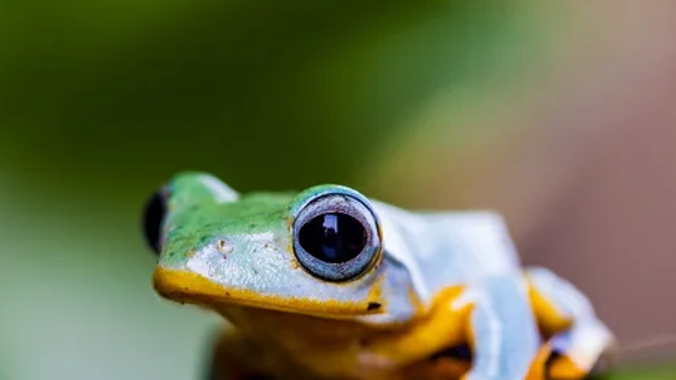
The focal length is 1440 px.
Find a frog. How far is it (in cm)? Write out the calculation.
Location: (362, 310)
Edges: (156, 265), (600, 359)
Size in the image = √((600 − 156)² + (359 − 265)²) = 454 px
Physical size ≈ 5.0 cm
Distance = focal length × physical size ÷ size in the image = 1440 × 5.0 ÷ 454 = 15.9 cm
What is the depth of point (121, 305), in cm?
18.9
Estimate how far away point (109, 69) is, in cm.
18.4
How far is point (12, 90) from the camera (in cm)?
17.6
